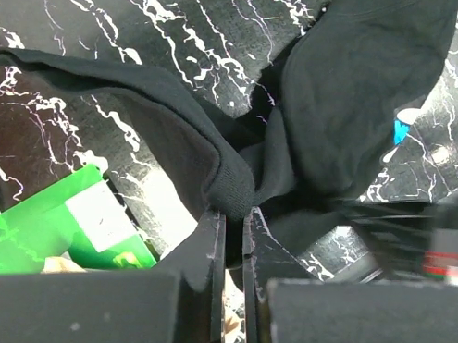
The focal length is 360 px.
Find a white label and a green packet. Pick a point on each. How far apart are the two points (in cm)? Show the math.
White label: at (96, 210), depth: about 40.9 cm
Green packet: at (76, 216), depth: about 40.9 cm
Gap across the image: about 2.5 cm
Depth gap = 40.9 - 40.9 = 0.0 cm
Total distance = sqrt(gap across the image^2 + depth gap^2) = sqrt(2.5^2 + 0.0^2) = 2.5 cm
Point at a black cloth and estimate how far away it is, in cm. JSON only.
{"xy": [374, 55], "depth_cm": 42.9}
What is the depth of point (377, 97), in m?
0.43
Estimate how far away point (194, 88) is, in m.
0.42
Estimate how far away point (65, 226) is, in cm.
41.2
